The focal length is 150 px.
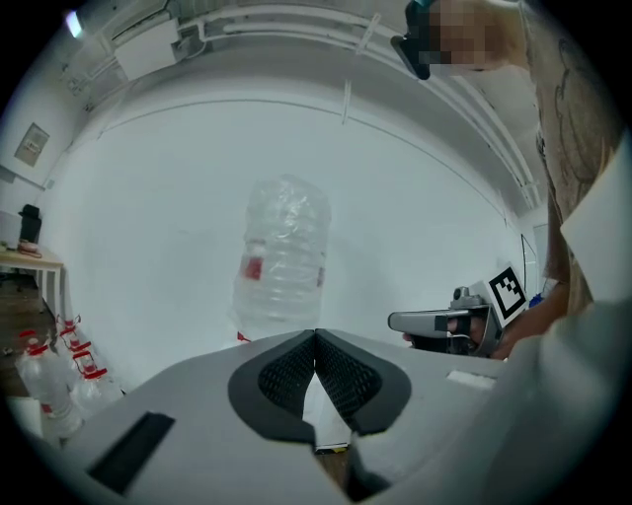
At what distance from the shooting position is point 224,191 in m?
0.60

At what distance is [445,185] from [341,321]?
1262mm

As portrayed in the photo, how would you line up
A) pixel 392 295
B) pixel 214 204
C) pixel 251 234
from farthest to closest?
pixel 392 295 → pixel 214 204 → pixel 251 234

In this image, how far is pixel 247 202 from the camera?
0.61m

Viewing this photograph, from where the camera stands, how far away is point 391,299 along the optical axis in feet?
2.17

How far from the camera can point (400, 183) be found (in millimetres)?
784

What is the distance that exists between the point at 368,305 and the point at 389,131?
1200mm

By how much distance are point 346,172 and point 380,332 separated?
32.70 inches

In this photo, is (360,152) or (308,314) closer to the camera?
(308,314)

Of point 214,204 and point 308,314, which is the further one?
point 214,204

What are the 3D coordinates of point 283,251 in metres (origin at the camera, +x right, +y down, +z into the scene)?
(-0.072, -0.004, 0.335)

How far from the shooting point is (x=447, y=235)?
0.81 m

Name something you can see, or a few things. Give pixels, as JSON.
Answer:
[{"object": "big clear water bottle", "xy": [282, 259]}, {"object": "white wall", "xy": [148, 217]}]

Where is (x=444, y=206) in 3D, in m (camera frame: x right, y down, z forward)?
(0.926, -0.330, 0.844)

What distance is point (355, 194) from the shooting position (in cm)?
70.8

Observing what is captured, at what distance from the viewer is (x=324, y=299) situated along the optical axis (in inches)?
24.00

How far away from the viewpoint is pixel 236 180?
2.014 feet

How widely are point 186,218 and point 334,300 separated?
2.514 ft
